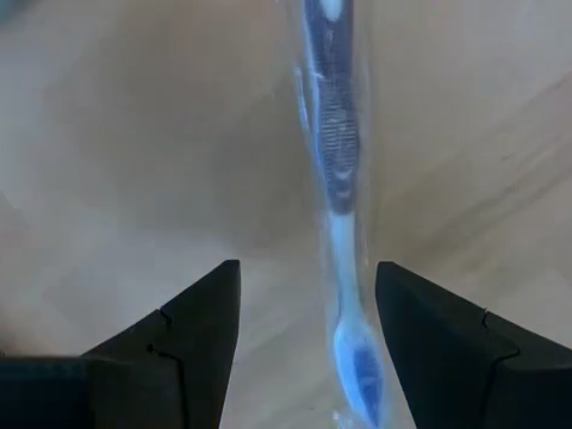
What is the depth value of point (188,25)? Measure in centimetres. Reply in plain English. Relative to the camera, point (188,25) sits at a depth of 10.6 centimetres.
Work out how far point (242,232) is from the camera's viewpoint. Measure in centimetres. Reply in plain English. In this image, the depth of point (242,232) is roughly 12.1 centimetres.
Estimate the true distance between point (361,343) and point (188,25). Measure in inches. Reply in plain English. The Euclidean distance from point (361,343) to point (188,25) measures 4.3 inches.
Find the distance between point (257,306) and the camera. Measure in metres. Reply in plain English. Point (257,306) is at a depth of 0.127 metres.
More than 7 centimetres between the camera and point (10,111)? yes
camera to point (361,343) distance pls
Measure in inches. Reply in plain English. Measured from the camera, point (361,343) is 5.0 inches away.
